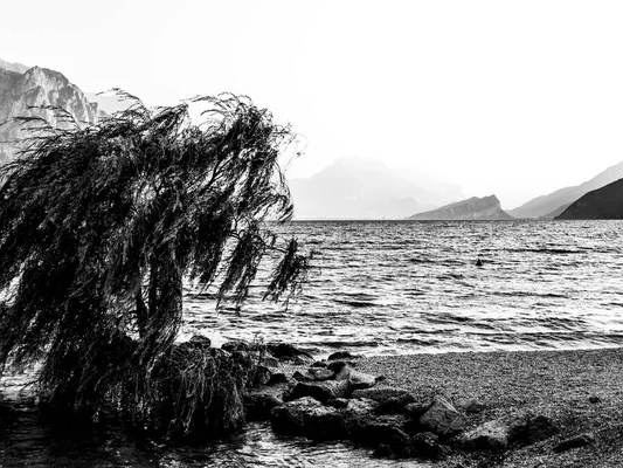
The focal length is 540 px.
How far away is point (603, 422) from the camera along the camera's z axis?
11.0 m

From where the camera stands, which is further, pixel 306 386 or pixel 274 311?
pixel 274 311

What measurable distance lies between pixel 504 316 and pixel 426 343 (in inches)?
327

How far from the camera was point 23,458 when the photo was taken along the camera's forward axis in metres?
11.3

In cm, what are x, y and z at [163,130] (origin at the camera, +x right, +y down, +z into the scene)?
(-378, -263, 1380)

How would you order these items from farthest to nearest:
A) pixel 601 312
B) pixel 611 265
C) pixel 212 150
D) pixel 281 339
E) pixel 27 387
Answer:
pixel 611 265 → pixel 601 312 → pixel 281 339 → pixel 27 387 → pixel 212 150

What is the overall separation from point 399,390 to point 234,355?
5.10 metres

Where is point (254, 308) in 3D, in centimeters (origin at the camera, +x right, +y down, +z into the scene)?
(-366, 474, 3463)

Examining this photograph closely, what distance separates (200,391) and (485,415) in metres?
6.81

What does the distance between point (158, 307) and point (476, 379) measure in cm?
963

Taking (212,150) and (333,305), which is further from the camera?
(333,305)

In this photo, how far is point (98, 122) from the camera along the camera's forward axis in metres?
13.8

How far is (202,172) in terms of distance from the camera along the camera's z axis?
13.7 meters

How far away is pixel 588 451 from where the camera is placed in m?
9.82

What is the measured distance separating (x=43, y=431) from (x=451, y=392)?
10.4 m

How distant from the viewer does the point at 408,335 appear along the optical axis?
2637 cm

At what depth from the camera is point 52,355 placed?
13327 millimetres

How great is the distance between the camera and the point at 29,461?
11.1m

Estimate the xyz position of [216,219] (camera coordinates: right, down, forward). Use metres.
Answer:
(-2.40, -0.37, 13.76)

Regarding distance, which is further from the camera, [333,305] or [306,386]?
[333,305]

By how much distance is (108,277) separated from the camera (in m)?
12.2

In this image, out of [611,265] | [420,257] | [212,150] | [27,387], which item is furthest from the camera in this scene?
[420,257]

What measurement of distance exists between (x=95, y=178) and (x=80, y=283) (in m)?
2.46
